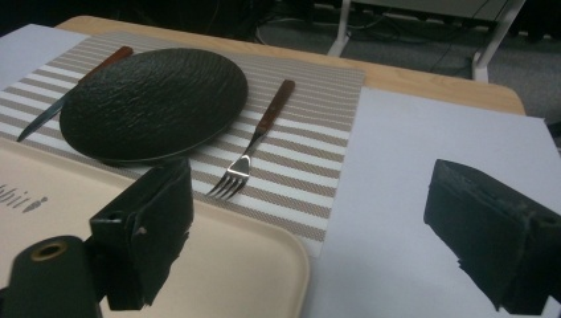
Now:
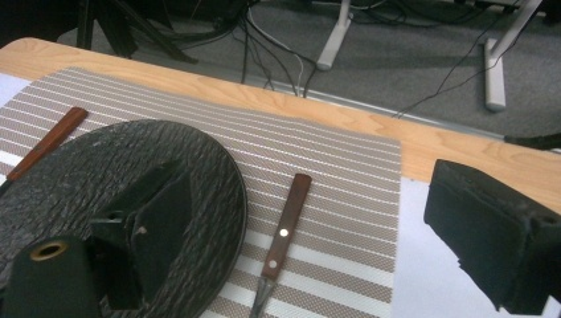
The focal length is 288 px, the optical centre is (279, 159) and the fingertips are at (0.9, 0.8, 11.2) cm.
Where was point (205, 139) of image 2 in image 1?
[219, 58]
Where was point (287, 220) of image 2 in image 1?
[275, 105]
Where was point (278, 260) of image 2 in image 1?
[267, 122]
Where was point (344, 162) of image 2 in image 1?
[320, 78]
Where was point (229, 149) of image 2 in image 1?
[236, 64]
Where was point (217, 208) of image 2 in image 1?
[226, 94]
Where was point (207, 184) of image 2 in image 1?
[220, 82]
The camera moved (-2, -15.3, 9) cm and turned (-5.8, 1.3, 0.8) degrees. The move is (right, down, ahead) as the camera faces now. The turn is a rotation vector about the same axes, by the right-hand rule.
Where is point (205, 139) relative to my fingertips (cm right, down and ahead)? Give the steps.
Match in image 1: (219, 58)
Lens distortion: small
Corrected for the turn = (219, 58) rotated by (5.8, -1.3, -0.8) degrees = (208, 24)
Shift in y = 24 - 139 = -115 px
Pixels from centre = 24 - 159 = -135 px
Depth = (focal length · move down - pixels from centre · move ahead) / shift = (288 · (-15.3) - (-135) · 9) / (-115) = (-4406.4 - (-1215)) / (-115) = -3191.4 / (-115) = 27.8 cm
Right of the camera = (x - centre x) · depth / focal length = (205 - 279) · 27.8 / 288 = -7.1 cm
Down from the camera = (y - centre y) · depth / focal length = (139 - 159) · 27.8 / 288 = -1.9 cm
Offset = (right, down, depth) - fingertips = (-7.1, -1.9, 27.8) - (0.9, 0.8, 11.2) = (-8.0, -2.7, 16.6) cm
Is that point where the fingertips would close? no
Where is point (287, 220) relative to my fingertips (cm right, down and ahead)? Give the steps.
Match in image 1: (275, 105)
Lens distortion: small
Corrected for the turn = (275, 105) rotated by (5.8, -1.3, -0.8) degrees = (267, 74)
Shift in y = 74 - 220 = -146 px
Pixels from centre = 74 - 159 = -85 px
Depth = (focal length · move down - pixels from centre · move ahead) / shift = (288 · (-15.3) - (-85) · 9) / (-146) = (-4406.4 - (-765)) / (-146) = -3641.4 / (-146) = 24.9 cm
Right of the camera = (x - centre x) · depth / focal length = (287 - 279) · 24.9 / 288 = 0.7 cm
Down from the camera = (y - centre y) · depth / focal length = (220 - 159) · 24.9 / 288 = 5.3 cm
Offset = (right, down, depth) - fingertips = (0.7, 5.3, 24.9) - (0.9, 0.8, 11.2) = (-0.2, 4.5, 13.7) cm
Is that point where the fingertips would close? no
